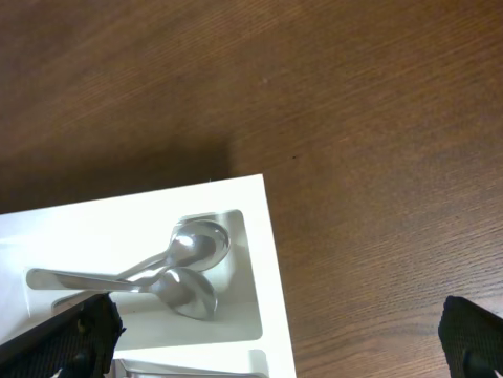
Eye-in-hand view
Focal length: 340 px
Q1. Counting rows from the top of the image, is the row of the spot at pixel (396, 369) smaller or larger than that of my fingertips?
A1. larger

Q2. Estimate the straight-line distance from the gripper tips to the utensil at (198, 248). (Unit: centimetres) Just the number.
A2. 19

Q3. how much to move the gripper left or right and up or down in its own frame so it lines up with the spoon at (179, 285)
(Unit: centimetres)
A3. 8 to the left; 12 down

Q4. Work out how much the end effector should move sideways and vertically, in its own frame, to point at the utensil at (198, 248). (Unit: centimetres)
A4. 6 to the left; 9 down

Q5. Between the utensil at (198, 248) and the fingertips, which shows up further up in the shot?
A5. the utensil at (198, 248)

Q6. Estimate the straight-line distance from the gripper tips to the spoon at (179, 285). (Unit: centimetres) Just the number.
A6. 20

